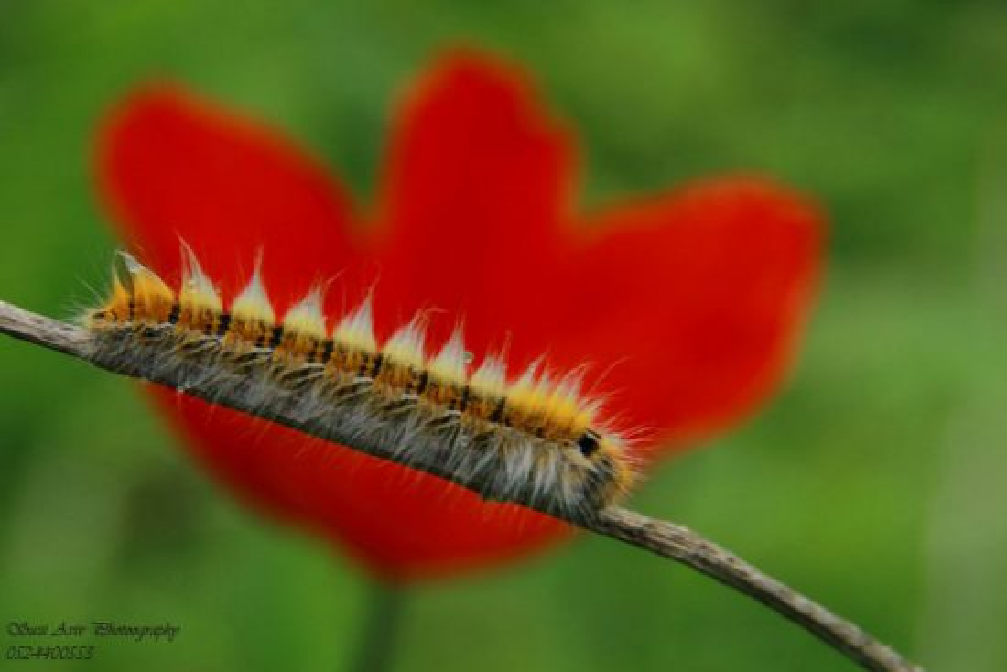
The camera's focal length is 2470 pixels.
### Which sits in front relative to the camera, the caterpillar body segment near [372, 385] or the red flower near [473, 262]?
The caterpillar body segment

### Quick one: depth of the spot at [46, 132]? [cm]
31.0 cm

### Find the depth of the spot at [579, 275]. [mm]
250 mm

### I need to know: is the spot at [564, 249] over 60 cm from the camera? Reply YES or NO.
NO

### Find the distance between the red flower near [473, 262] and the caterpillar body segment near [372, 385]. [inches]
2.6 in

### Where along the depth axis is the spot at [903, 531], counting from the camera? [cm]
31.6 cm

